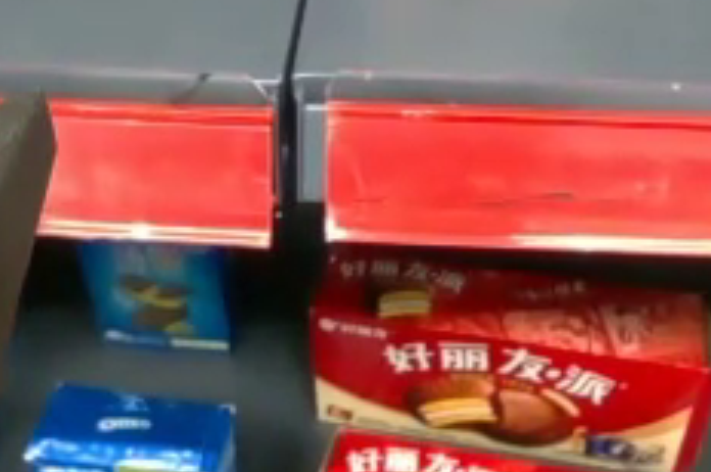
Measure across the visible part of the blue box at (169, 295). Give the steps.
True span ≈ 9.1 cm
Edge pixels: (93, 295), (225, 295)
Span in the image = 225 - 93 = 132 px
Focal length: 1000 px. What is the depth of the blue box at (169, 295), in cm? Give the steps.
Depth = focal length × true span / span in the image = 1000 × 9.1 / 132 = 68.9 cm
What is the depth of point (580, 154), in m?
0.267
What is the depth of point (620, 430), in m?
0.596
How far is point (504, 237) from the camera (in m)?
0.272
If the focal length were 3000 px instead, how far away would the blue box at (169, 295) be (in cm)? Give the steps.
Depth = focal length × true span / span in the image = 3000 × 9.1 / 132 = 206.8 cm
